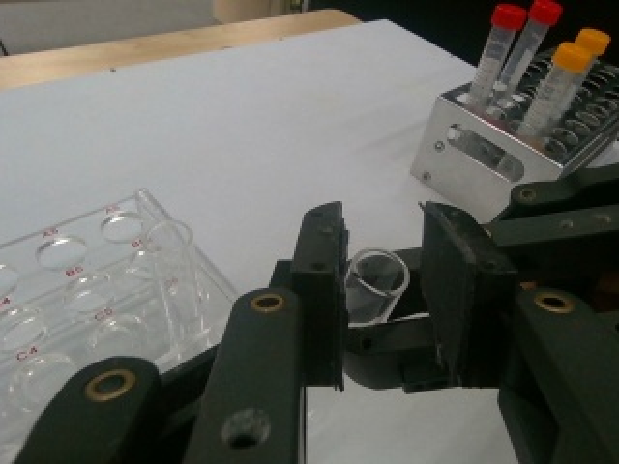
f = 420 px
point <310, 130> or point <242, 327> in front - Point <242, 327>
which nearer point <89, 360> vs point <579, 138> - Point <89, 360>
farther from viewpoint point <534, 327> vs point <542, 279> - Point <542, 279>
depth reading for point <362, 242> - 293 millimetres
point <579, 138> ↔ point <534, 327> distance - 288 millimetres
